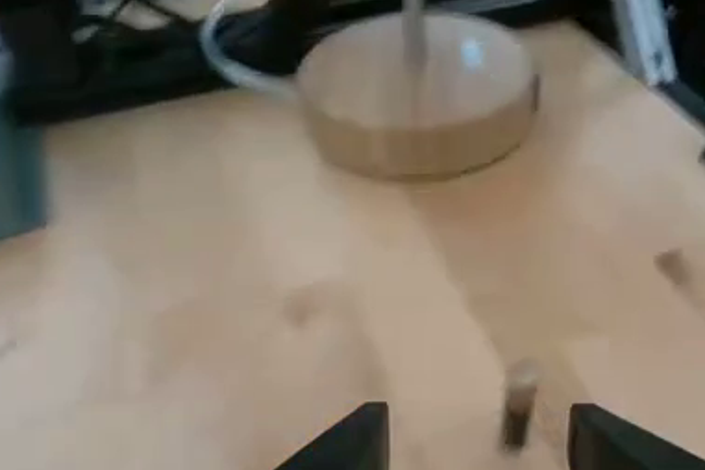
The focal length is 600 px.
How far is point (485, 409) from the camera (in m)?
0.235
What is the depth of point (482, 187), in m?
0.329
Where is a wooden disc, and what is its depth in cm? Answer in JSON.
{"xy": [408, 121], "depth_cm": 32.5}
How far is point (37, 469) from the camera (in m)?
0.224
